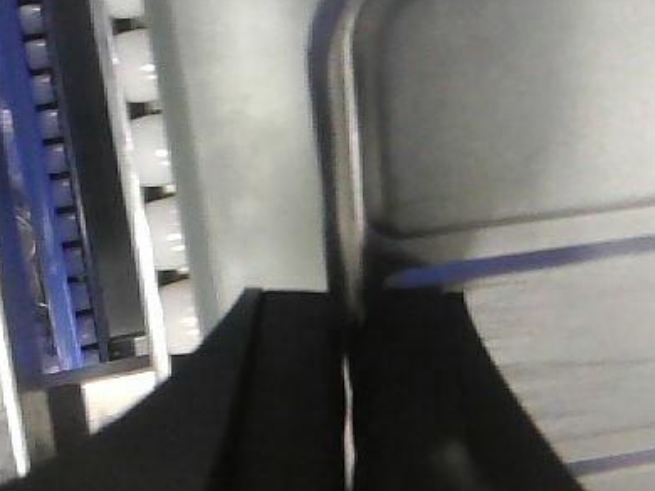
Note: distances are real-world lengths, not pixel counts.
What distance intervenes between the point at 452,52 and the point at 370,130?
16 mm

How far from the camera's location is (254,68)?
30.1 cm

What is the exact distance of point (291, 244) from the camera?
29.9cm

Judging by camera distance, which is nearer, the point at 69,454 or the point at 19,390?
the point at 69,454

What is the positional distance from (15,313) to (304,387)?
0.241 m

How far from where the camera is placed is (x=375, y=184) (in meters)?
0.122

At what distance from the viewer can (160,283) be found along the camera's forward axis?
31.2 centimetres

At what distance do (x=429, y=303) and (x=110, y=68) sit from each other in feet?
0.742

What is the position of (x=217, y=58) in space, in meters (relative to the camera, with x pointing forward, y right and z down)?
(0.301, -0.041, -0.069)

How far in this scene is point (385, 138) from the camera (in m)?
0.121

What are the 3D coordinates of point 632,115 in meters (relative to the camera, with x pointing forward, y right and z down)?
(0.127, 0.047, -0.020)

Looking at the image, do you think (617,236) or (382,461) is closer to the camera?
(382,461)

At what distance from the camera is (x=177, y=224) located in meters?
0.303

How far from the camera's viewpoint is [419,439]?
0.083 meters

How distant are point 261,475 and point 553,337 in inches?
2.85

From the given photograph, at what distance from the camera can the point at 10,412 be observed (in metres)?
0.299

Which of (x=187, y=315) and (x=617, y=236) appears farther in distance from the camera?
(x=187, y=315)

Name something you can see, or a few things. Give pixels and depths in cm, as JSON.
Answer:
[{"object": "silver tray", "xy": [623, 142], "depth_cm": 12.8}]
